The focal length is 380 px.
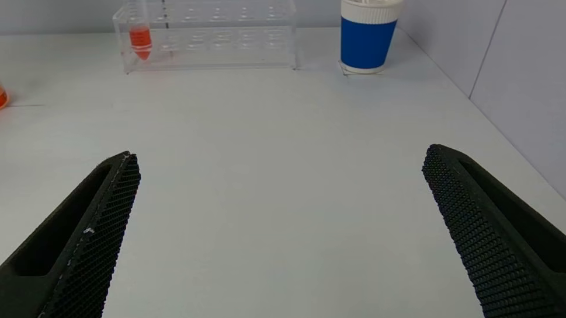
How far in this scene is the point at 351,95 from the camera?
471 millimetres

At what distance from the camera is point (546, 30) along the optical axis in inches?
13.97

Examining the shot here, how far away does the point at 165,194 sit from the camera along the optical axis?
0.318 m

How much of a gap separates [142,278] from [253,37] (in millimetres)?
446

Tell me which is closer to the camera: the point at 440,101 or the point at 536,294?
the point at 536,294

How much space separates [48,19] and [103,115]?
13.99 inches

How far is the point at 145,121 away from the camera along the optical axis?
16.23 inches

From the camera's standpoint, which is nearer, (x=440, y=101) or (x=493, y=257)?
(x=493, y=257)

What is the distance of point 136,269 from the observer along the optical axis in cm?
25.4

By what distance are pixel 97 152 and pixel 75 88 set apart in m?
0.165

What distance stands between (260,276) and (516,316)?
0.189m

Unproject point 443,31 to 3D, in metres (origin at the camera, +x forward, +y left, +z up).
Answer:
(0.530, -0.212, 0.169)

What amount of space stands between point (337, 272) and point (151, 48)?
411mm

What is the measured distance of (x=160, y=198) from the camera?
1.028 ft

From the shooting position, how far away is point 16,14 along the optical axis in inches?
24.66

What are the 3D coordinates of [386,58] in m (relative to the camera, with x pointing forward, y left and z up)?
(0.568, -0.148, 0.145)

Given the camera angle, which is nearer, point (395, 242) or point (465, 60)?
point (395, 242)

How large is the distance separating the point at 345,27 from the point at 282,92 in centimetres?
11.6

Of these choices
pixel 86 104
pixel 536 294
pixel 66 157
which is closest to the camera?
pixel 536 294

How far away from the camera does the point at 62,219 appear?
8.7cm

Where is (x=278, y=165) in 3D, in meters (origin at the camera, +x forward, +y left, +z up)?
(0.355, 0.005, -0.006)

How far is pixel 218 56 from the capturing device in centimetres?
54.5

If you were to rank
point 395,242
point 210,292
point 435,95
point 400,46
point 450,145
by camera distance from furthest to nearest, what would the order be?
1. point 400,46
2. point 435,95
3. point 450,145
4. point 395,242
5. point 210,292
